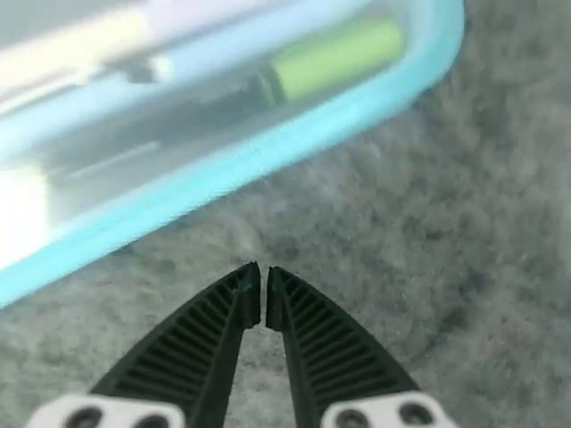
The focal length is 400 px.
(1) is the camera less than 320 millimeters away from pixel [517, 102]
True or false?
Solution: true
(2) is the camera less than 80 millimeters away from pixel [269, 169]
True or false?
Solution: false
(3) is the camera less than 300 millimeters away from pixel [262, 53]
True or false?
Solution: true
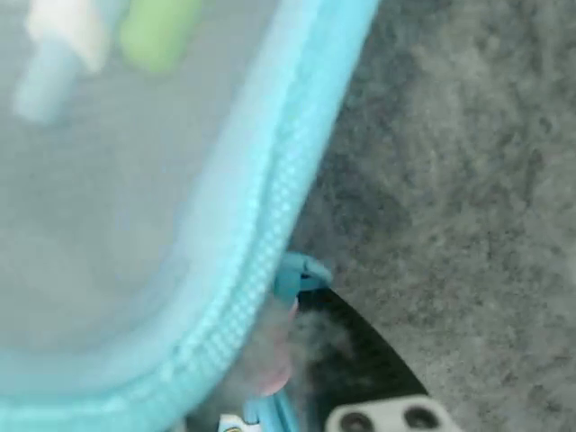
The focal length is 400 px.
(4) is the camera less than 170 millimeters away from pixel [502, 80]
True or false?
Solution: true
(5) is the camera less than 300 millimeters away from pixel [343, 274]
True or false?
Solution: true
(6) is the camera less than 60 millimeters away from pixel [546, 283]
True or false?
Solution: false
